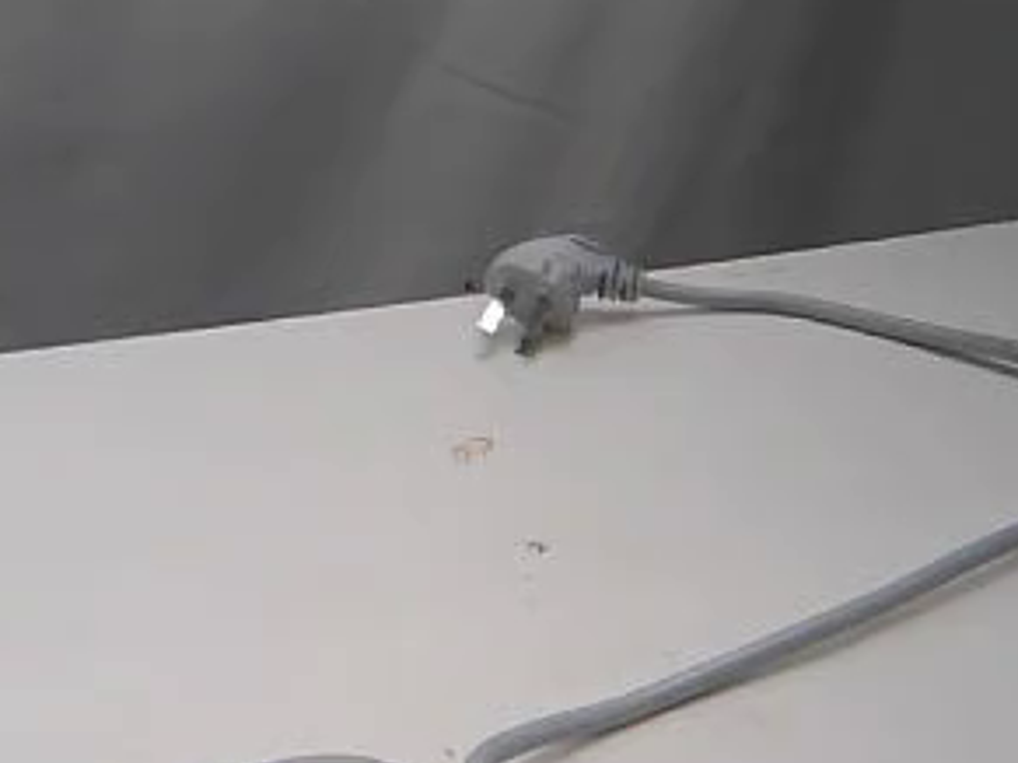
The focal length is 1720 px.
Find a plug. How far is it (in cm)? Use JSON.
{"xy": [536, 281], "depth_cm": 62.5}
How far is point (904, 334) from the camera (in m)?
0.616
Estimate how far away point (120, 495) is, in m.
0.559
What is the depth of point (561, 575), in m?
0.498
